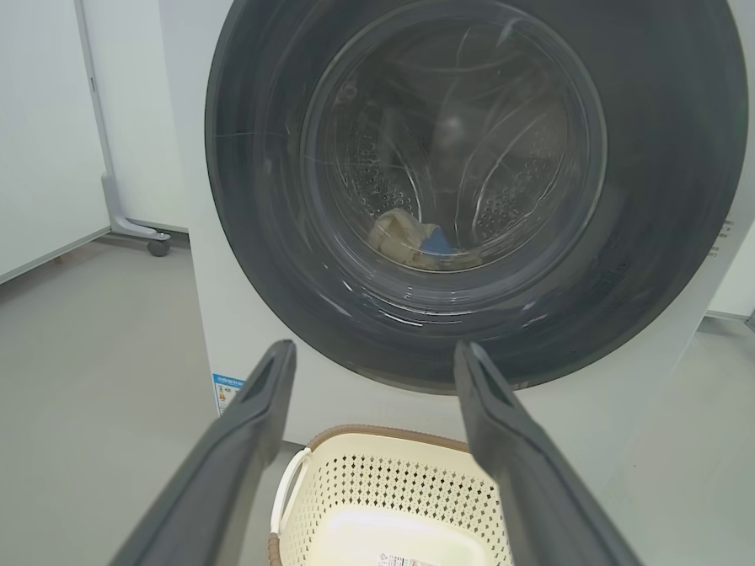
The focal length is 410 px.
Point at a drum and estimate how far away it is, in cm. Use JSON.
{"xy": [366, 161], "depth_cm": 48.4}
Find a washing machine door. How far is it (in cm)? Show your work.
Location: (677, 210)
Edges: (212, 197), (732, 197)
Apparent size = 732 - 212 = 520 px
Physical size: about 46.3 cm
Depth = focal length * physical size / apparent size = 410 * 46.3 / 520 = 36.5 cm
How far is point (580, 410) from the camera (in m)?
0.50
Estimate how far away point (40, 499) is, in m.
0.56
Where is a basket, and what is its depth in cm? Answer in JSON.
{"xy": [391, 488], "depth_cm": 56.8}
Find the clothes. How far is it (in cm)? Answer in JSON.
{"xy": [416, 240], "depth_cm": 55.3}
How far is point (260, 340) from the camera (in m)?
0.56
